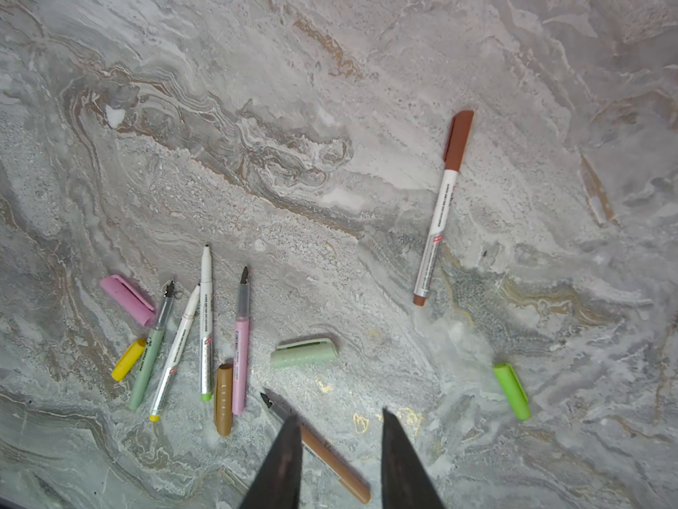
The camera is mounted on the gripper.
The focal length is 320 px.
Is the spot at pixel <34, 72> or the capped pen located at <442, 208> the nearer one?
The capped pen located at <442, 208>.
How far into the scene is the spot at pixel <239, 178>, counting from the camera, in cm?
27.7 cm.
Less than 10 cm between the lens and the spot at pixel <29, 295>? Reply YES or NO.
NO.
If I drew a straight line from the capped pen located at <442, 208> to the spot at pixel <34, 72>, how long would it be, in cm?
39.7 cm.
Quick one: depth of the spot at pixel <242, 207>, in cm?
27.9 cm.
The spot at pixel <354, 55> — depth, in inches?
10.0 in.
